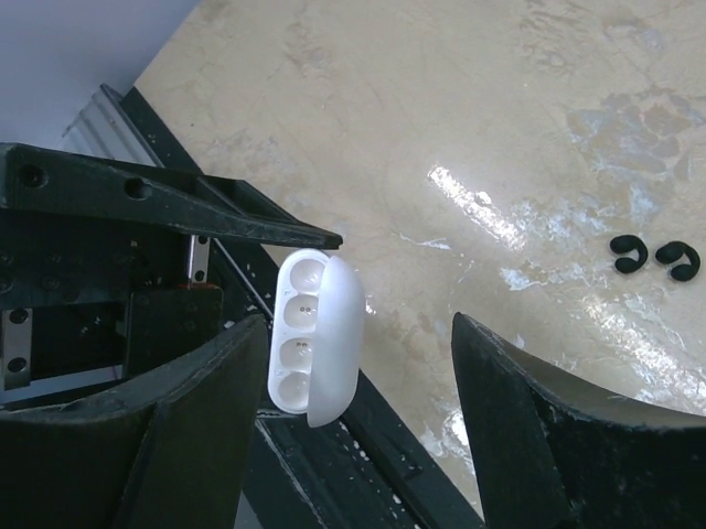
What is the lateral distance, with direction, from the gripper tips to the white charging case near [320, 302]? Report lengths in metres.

Left 0.015m.

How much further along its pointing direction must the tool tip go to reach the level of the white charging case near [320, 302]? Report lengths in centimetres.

1.8cm.

